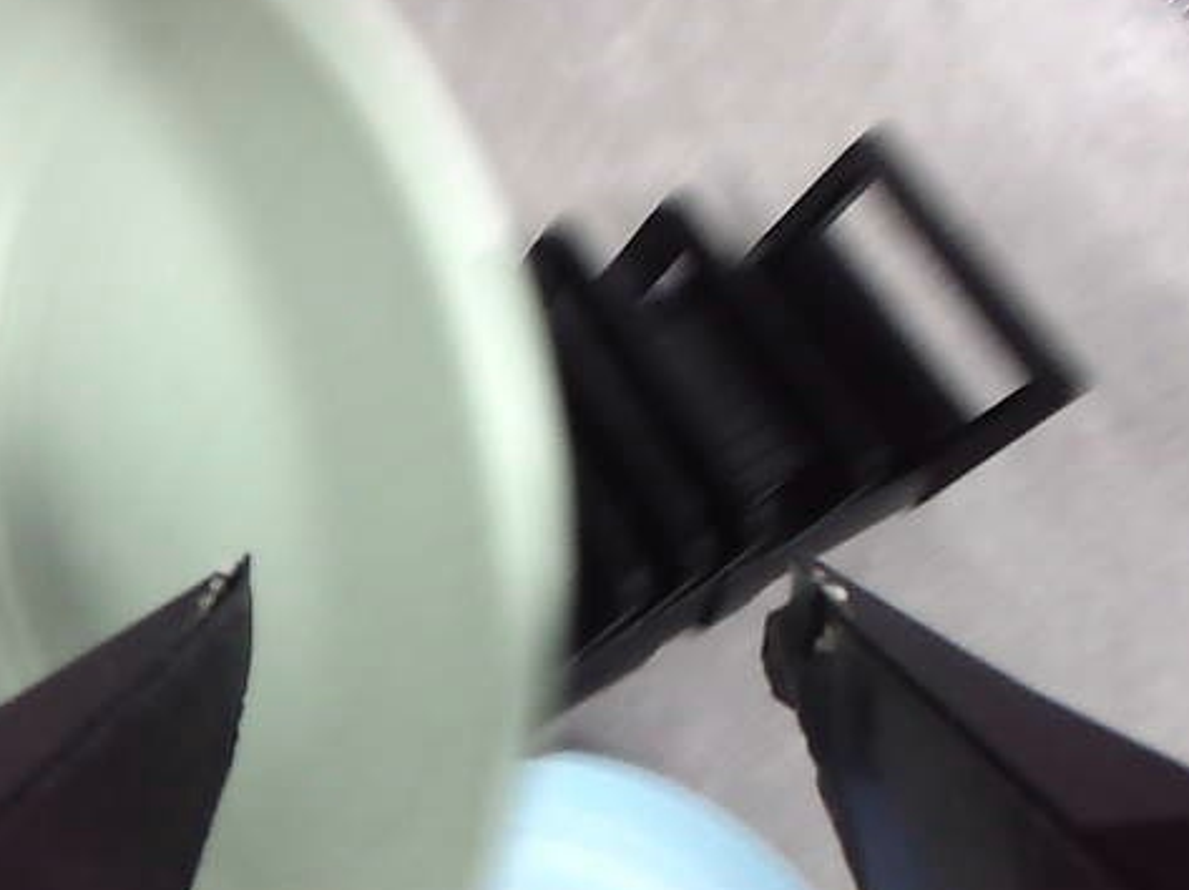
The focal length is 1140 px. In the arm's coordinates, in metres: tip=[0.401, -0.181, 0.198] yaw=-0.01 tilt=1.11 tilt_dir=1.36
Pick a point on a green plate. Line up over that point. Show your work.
Green plate: pixel (177, 343)
Going straight down, the gripper lands at: (494, 632)
Error right in the picture ≈ -0.046 m
Error up in the picture ≈ 0.076 m
Picture right, in the arm's axes = (cos(yaw), sin(yaw)) = (cos(-0.01), sin(-0.01)) = (1.000, -0.010)
Picture up, in the arm's axes = (-sin(yaw), cos(yaw)) = (0.010, 1.000)
Move = error right × picture right + error up × picture up = -0.046 × (1.000, -0.010) + 0.076 × (0.010, 1.000) = (-0.045, 0.076) m
Goal = tip + move = (0.401, -0.181) + (-0.045, 0.076) = (0.356, -0.105) m
Distance to move = √((-0.045)² + 0.076²) = 0.088 m
Already lined up (within 0.02 m)? 0.088 ≥ 0.02, so no
